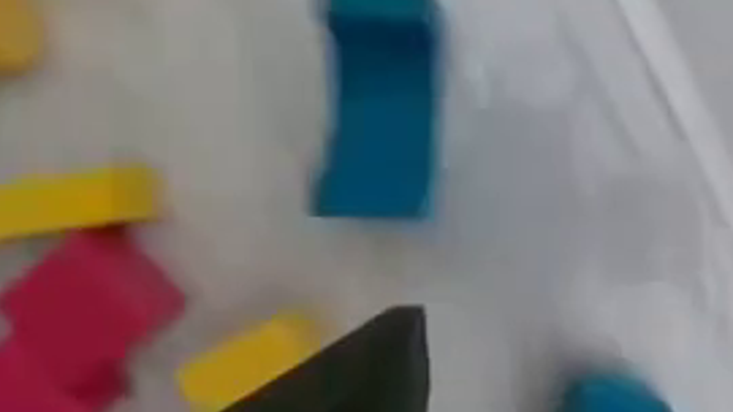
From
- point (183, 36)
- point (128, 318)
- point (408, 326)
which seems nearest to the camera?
point (408, 326)

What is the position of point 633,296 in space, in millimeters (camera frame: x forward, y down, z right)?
(251, 27, 79)

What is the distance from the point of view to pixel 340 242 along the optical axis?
0.266 metres

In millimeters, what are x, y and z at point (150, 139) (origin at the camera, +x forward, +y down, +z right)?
(274, -19, -60)

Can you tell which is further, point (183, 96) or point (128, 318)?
point (183, 96)

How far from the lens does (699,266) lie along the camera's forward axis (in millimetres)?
248

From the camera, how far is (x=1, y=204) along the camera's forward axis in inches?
10.03

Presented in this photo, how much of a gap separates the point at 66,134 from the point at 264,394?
0.695 ft

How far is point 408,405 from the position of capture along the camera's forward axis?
0.093 m

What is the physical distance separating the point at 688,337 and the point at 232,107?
0.492 feet

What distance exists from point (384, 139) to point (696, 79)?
9.2 centimetres

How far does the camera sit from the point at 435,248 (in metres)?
0.261

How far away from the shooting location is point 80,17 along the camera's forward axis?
0.902 feet

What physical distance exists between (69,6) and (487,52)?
0.397ft

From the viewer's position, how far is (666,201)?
248 millimetres

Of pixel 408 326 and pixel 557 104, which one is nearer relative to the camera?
pixel 408 326

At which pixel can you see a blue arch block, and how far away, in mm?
(378,101), 250 mm

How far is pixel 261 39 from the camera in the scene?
0.874ft
